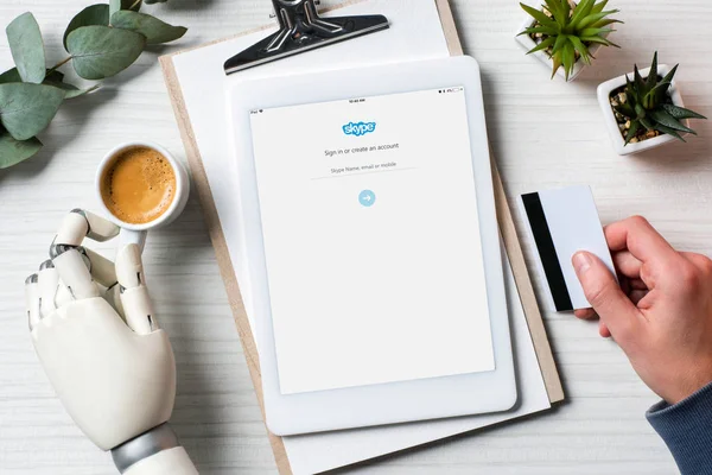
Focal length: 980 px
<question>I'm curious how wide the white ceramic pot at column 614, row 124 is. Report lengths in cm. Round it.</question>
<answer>6 centimetres.</answer>
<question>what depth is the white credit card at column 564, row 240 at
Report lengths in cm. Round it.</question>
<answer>67 centimetres.</answer>
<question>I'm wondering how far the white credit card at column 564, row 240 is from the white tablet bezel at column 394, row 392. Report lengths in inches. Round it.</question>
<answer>6 inches.</answer>
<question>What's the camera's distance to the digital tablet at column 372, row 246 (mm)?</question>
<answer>676 millimetres.</answer>
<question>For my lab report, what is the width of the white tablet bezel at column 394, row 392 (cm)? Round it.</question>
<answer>17 centimetres.</answer>
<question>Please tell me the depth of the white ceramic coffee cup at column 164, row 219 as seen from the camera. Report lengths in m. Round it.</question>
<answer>0.65 metres.</answer>
